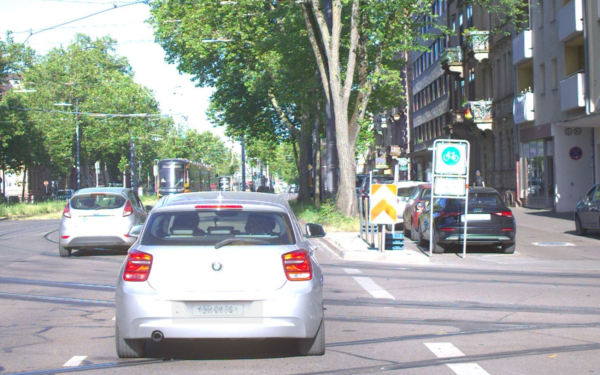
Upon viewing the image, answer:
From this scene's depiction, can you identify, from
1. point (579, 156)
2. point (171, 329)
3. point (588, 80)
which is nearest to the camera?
point (171, 329)

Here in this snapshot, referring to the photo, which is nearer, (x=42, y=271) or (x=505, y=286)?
(x=505, y=286)

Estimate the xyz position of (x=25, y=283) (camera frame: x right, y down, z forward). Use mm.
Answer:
(-4096, 1429, 18065)

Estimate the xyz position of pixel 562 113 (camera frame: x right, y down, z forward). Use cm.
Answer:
(1096, -307, 5063)

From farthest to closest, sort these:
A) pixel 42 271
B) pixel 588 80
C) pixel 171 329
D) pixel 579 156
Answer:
pixel 579 156
pixel 588 80
pixel 42 271
pixel 171 329

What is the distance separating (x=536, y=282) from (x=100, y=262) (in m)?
8.66

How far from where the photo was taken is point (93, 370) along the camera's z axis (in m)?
9.77

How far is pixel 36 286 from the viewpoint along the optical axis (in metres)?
17.7

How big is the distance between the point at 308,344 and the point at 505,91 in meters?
56.0

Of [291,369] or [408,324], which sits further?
[408,324]

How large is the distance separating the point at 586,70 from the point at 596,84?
3.58 meters

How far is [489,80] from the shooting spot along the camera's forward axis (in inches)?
2760

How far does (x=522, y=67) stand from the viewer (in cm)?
5963

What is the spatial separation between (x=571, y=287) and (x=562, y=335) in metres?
5.48

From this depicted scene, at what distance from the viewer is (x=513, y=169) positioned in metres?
63.8

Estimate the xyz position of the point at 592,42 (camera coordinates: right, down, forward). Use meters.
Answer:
(11.33, -5.60, 47.01)

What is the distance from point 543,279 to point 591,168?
109ft

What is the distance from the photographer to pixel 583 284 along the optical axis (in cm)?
1752

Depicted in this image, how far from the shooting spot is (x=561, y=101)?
166 feet

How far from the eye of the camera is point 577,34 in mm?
46417

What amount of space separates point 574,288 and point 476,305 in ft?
9.24

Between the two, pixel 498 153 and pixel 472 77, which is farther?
pixel 472 77

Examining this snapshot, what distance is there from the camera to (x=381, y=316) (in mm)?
13553
